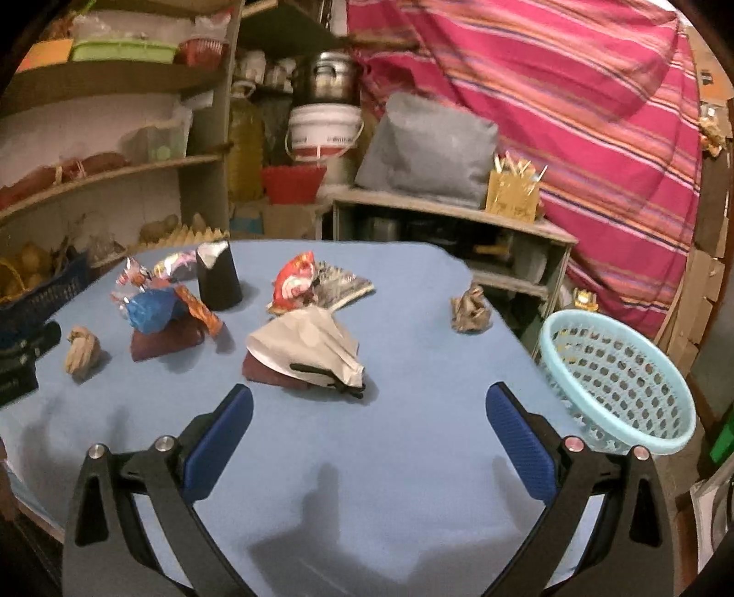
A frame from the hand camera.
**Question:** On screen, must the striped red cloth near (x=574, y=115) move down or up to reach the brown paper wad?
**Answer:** down

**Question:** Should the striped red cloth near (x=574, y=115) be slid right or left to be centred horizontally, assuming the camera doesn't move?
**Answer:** left

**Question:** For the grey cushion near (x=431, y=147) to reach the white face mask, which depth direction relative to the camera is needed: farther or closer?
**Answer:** closer

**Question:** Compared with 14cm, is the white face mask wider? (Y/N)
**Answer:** N

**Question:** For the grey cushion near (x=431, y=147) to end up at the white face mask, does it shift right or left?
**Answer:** left

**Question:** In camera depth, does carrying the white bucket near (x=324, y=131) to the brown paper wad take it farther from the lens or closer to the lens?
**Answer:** closer

